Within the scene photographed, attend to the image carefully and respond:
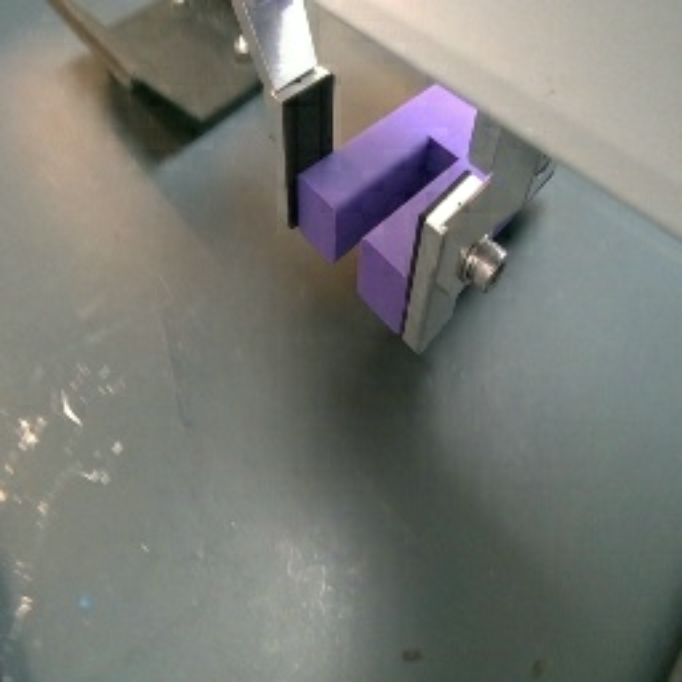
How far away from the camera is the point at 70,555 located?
0.438 ft

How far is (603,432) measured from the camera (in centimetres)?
14.0

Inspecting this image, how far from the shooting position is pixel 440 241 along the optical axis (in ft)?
0.354

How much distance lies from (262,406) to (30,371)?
0.320 feet

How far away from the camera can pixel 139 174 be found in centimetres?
21.7

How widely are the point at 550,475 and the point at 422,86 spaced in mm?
175

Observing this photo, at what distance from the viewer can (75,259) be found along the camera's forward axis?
19.2 cm

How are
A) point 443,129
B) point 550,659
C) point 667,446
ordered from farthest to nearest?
point 443,129 > point 667,446 > point 550,659

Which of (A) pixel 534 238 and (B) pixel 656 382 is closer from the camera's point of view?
(B) pixel 656 382

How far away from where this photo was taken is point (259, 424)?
150mm

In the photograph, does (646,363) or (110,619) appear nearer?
(110,619)

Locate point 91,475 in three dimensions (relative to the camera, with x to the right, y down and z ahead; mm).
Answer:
(-85, 35, 145)

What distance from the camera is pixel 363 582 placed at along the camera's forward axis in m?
0.124

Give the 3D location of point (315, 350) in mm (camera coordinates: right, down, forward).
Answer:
(-7, 2, 162)

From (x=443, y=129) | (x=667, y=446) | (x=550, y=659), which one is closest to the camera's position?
(x=550, y=659)

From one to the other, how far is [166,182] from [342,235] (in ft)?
0.370

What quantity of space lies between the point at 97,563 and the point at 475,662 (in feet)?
0.383

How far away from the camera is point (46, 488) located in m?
0.144

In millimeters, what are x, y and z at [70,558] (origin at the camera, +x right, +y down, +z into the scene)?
(-85, 52, 133)

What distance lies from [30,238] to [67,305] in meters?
0.045

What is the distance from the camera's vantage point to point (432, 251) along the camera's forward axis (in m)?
0.111

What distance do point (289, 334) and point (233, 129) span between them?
0.112 meters

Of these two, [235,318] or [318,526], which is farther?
[235,318]
